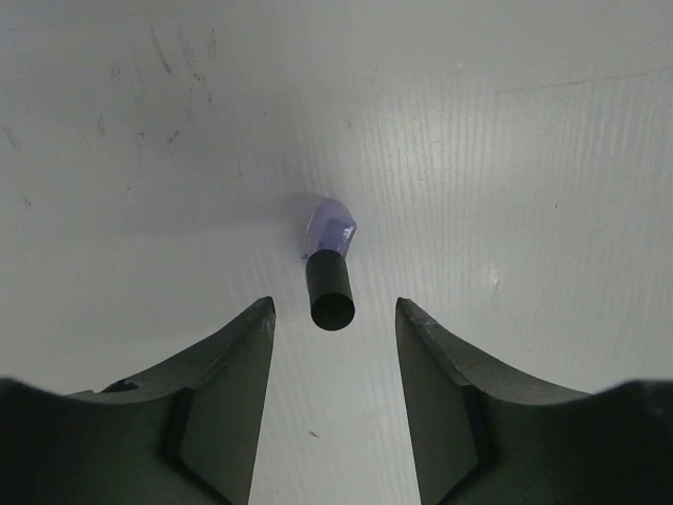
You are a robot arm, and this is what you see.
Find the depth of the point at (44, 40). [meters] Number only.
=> 0.159
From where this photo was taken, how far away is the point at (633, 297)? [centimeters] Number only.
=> 23.0
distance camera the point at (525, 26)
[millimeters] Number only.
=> 174
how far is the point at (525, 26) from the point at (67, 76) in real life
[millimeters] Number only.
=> 190
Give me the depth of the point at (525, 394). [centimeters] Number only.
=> 6.6
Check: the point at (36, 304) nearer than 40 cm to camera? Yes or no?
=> Yes.
